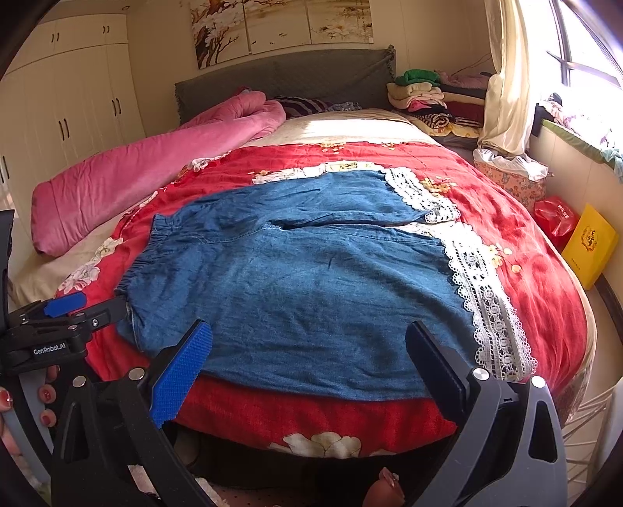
Input: Please tell me the depth of the grey headboard @ x=284, y=82 as seen from the camera. No need to be exact.
Output: Around 68 inches
Input: How far does the camera sit from the surface at x=356, y=355? No need to be exact.
Output: Around 8 inches
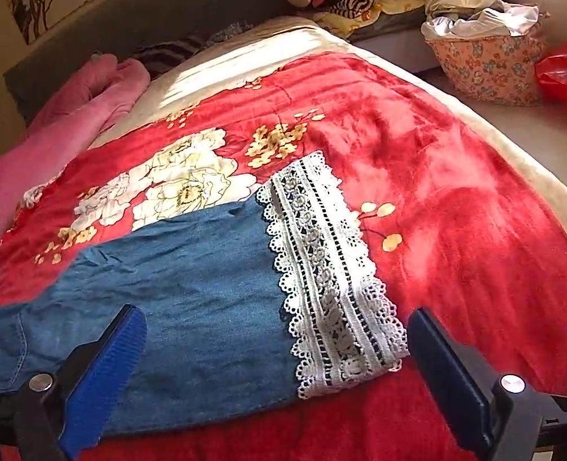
Input: Please tell me the depth of the red floral blanket @ x=448, y=195 as seen from the camera. No need to be exact.
Output: Around 10 inches
Input: How far does the camera sit from the surface at x=450, y=229? No need to be exact.
Output: Around 9 inches
